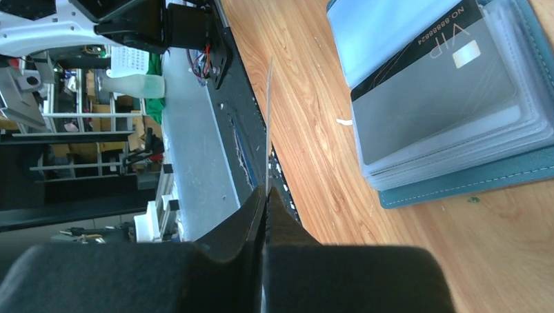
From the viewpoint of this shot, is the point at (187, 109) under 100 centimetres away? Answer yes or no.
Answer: Yes
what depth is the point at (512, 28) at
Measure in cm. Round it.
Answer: 12 centimetres
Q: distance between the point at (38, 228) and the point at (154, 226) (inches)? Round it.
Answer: 136 inches
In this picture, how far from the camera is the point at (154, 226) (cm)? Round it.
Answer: 97 centimetres
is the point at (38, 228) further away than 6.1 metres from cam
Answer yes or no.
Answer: No
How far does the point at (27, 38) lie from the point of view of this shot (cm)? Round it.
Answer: 39 centimetres
